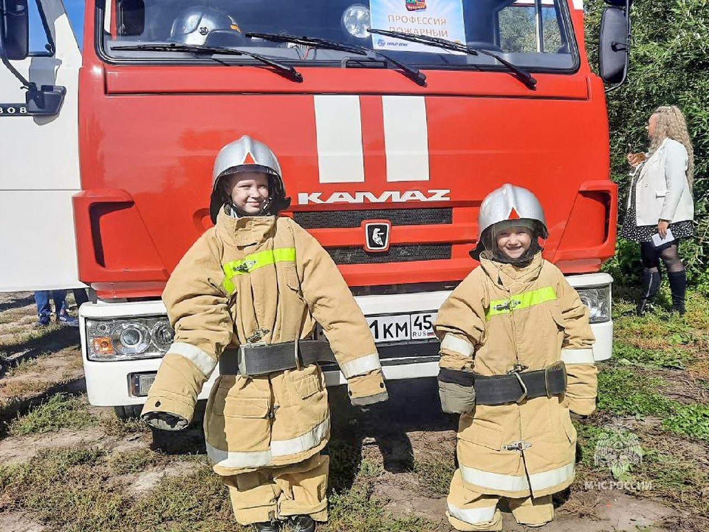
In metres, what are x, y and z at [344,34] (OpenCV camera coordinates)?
(-0.05, -1.22, 3.21)

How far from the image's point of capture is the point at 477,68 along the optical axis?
322cm

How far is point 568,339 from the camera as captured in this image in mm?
2570

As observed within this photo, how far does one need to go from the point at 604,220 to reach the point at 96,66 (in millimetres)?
2709

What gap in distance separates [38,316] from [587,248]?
6853mm

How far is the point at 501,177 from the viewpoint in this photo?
3.18 meters

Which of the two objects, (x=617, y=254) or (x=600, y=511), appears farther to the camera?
(x=617, y=254)

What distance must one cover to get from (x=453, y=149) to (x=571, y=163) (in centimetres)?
68

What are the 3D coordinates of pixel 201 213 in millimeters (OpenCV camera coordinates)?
(-722, -248, 2895)

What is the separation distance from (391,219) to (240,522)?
1568 mm

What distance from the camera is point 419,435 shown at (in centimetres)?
369

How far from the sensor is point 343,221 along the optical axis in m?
3.04

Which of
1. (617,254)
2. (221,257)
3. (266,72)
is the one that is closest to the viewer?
(221,257)

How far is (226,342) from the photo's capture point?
239cm

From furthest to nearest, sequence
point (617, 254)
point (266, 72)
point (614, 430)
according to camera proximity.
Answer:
point (617, 254) > point (614, 430) > point (266, 72)

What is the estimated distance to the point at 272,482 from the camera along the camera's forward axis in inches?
106

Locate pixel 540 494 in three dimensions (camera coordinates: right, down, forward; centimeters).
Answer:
(76, 93, 249)

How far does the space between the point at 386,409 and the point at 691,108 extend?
563 cm

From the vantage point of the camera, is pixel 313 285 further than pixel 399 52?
No

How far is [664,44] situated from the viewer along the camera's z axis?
7.83 metres

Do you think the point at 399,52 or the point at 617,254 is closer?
the point at 399,52

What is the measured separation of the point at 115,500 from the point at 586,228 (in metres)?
2.81

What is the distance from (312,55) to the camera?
304 cm
